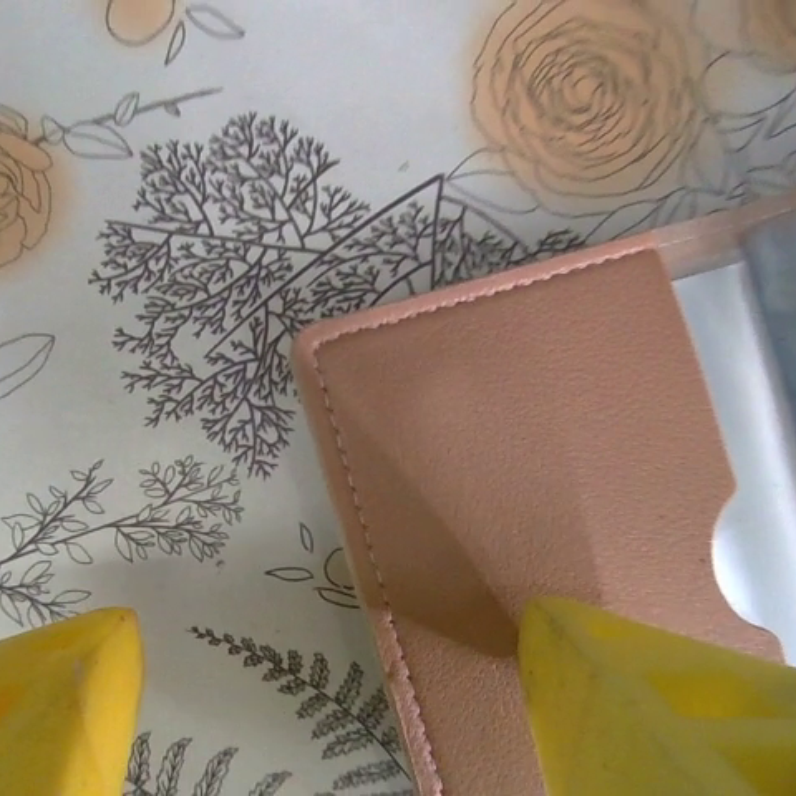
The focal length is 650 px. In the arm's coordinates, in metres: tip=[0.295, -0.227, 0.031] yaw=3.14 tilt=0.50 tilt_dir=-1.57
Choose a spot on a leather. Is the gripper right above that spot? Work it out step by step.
Leather: pixel (514, 427)
Where the gripper would land: (331, 607)
Offset right in the picture: about 0.028 m
Offset up in the picture: about 0.030 m
Picture right, in the arm's axes = (cos(yaw), sin(yaw)) = (cos(3.14), sin(3.14)) = (-1.000, 0.002)
Picture up, in the arm's axes = (-sin(yaw), cos(yaw)) = (-0.002, -1.000)
Move = offset right * picture right + offset up * picture up = 0.028 * (-1.000, 0.002) + 0.030 * (-0.002, -1.000) = (-0.028, -0.030) m
Target = tip + move = (0.295, -0.227) + (-0.028, -0.030) = (0.267, -0.257) m
Length of the move = sqrt((-0.028)^2 + (-0.030)^2) = 0.041 m
Lined up (within 0.02 m)? 0.041 >= 0.02, so no
